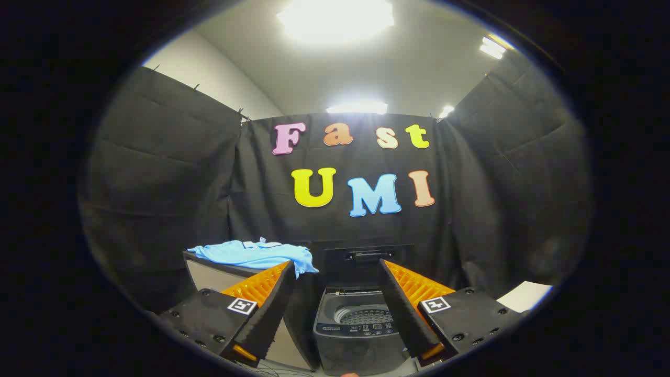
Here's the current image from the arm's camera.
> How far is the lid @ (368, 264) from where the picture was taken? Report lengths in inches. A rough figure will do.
Depth: 24 inches.
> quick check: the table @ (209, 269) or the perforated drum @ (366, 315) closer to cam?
The nearer one is the table.
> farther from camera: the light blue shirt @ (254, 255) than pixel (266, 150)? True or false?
false
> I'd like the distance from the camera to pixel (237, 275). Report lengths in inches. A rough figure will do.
I'd say 13 inches.
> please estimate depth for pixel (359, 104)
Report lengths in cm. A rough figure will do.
The camera is 247 centimetres from pixel (359, 104).
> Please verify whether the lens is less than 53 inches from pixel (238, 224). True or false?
true
